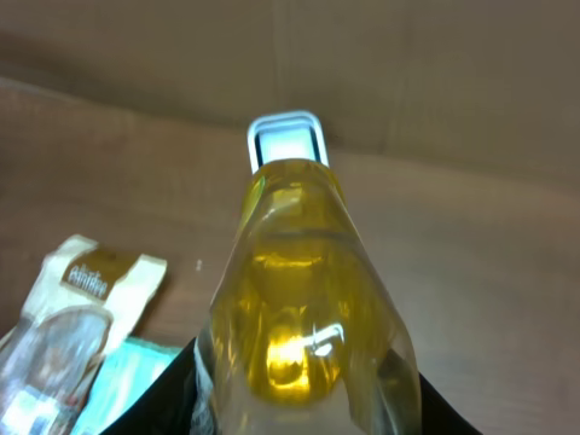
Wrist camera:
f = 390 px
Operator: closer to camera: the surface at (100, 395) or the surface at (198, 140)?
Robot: the surface at (100, 395)
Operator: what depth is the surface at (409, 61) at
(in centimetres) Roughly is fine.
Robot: about 41 centimeters
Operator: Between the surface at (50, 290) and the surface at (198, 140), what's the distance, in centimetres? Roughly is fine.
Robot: about 27 centimeters
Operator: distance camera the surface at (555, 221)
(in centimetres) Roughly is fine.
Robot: about 46 centimeters
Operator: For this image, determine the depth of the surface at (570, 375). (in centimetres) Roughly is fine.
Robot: about 38 centimeters
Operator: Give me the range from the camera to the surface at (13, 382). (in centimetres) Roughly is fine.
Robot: about 40 centimeters
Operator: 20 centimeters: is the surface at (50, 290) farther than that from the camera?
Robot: yes
